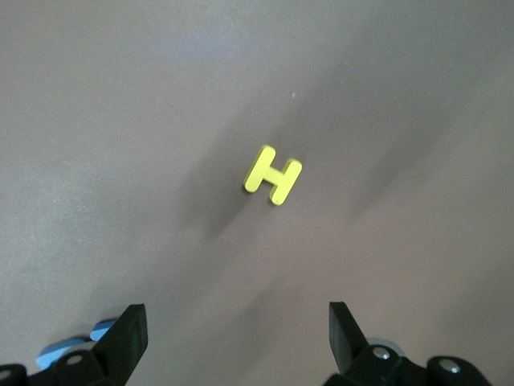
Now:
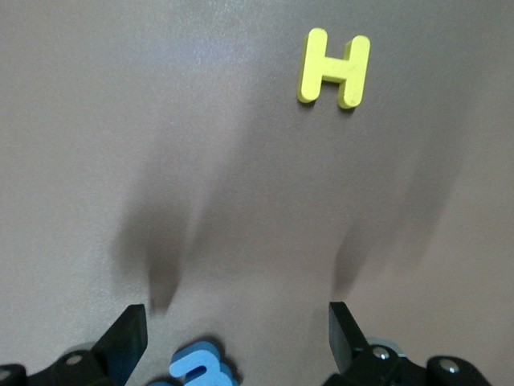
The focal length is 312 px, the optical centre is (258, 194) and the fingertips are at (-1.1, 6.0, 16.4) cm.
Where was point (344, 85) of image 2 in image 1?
[275, 189]
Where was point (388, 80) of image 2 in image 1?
[307, 192]
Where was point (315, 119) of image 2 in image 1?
[250, 203]
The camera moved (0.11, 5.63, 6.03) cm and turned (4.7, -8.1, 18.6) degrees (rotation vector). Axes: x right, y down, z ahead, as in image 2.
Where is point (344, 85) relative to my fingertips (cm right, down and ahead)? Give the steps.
Match in image 1: (275, 189)
Lens distortion: small
Without the rotation = (275, 189) rotated by (-4.7, 8.1, -18.6) degrees = (321, 202)
Shift in y = 202 - 85 = 117 px
Pixels from centre = 202 - 194 = 8 px
Depth = (focal length * move down - pixels from centre * move ahead) / shift = (312 * 5.63 - 8 * 6.03) / 117 = (1756.56 - 48.24) / 117 = 1708.32 / 117 = 14.6 cm
Right of the camera = (x - centre x) * depth / focal length = (344 - 258) * 14.6 / 312 = 4.0 cm
Down from the camera = (y - centre y) * depth / focal length = (85 - 194) * 14.6 / 312 = -5.1 cm
Offset = (right, down, depth) - fingertips = (4.0, -5.1, 14.6) - (-1.1, 6.0, 16.4) = (5.1, -11.1, -1.8) cm
If I closed now, would that point be between the fingertips? no
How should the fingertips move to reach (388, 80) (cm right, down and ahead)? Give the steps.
Match in image 1: (307, 192)
Lens distortion: small
Without the rotation = (307, 192) rotated by (-4.7, 8.1, -18.6) degrees = (354, 194)
Shift in y = 194 - 80 = 114 px
Pixels from centre = 194 - 194 = 0 px
Depth = (focal length * move down - pixels from centre * move ahead) / shift = (312 * 5.63 - 0 * 6.03) / 114 = (1756.56 - 0) / 114 = 1756.56 / 114 = 15.4 cm
Right of the camera = (x - centre x) * depth / focal length = (388 - 258) * 15.4 / 312 = 6.4 cm
Down from the camera = (y - centre y) * depth / focal length = (80 - 194) * 15.4 / 312 = -5.6 cm
Offset = (right, down, depth) - fingertips = (6.4, -5.6, 15.4) - (-1.1, 6.0, 16.4) = (7.5, -11.6, -1.0) cm
If I closed now, would that point be between the fingertips? no
